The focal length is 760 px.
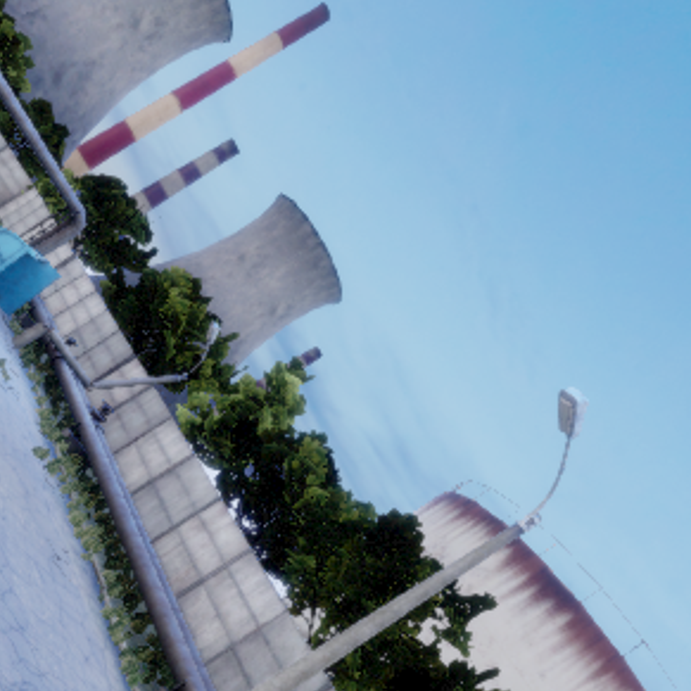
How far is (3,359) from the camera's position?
78.2 feet

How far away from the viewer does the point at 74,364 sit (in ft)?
99.0

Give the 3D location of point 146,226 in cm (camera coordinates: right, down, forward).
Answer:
(-1457, -808, 5527)

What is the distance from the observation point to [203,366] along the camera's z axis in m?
41.3

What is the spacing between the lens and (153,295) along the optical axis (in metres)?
41.4

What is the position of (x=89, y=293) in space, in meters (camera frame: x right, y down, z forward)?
(-14.24, -2.63, 41.42)

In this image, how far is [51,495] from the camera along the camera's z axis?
64.7ft

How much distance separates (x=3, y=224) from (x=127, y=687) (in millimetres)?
47912

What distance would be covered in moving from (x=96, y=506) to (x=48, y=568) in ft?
29.0

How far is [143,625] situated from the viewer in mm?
19011

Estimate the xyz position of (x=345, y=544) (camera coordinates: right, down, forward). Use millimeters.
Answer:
(-85, 6329, 23145)

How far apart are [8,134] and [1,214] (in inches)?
304

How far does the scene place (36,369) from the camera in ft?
99.8

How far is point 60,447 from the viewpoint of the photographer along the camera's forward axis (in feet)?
79.1

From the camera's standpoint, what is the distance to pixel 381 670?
19922 millimetres
